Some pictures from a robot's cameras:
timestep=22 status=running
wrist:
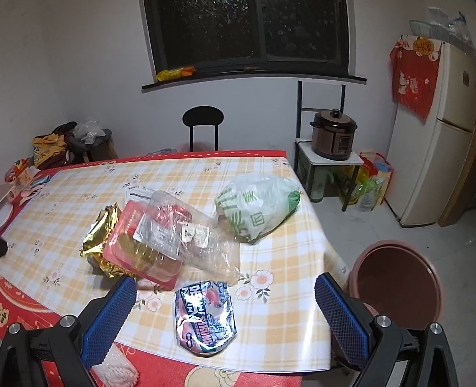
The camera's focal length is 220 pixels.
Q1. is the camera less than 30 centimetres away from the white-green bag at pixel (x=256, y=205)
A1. Nope

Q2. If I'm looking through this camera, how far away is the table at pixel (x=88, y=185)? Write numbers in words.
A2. Sixty-seven centimetres

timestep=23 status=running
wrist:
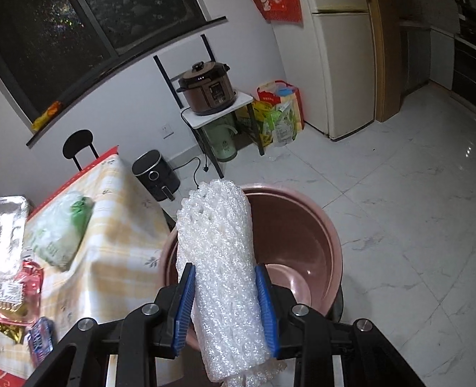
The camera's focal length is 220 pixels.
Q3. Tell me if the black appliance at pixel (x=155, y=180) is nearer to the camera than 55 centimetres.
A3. Nope

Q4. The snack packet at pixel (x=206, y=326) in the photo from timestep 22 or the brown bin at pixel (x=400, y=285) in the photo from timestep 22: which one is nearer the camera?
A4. The snack packet

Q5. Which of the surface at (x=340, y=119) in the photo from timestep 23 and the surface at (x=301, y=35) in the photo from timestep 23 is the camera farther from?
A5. The surface at (x=340, y=119) in the photo from timestep 23

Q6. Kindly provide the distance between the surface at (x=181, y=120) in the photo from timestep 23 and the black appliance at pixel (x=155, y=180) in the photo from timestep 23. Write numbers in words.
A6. Forty-eight centimetres

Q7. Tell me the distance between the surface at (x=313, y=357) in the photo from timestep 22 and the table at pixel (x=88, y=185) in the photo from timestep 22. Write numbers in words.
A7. Eighty-three centimetres

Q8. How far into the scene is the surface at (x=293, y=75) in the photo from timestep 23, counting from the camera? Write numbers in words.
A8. One hundred thirty-six centimetres

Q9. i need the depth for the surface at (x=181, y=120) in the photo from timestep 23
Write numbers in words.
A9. One hundred fifty centimetres

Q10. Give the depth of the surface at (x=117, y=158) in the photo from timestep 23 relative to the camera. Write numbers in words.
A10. Fifty-four centimetres

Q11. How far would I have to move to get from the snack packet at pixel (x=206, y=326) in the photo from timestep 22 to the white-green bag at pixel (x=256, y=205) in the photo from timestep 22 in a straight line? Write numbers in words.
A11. Twenty-three centimetres

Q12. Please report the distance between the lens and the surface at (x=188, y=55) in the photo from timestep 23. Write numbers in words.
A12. One hundred twenty-two centimetres

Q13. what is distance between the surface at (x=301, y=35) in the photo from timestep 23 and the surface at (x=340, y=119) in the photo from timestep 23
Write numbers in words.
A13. Fifty-nine centimetres

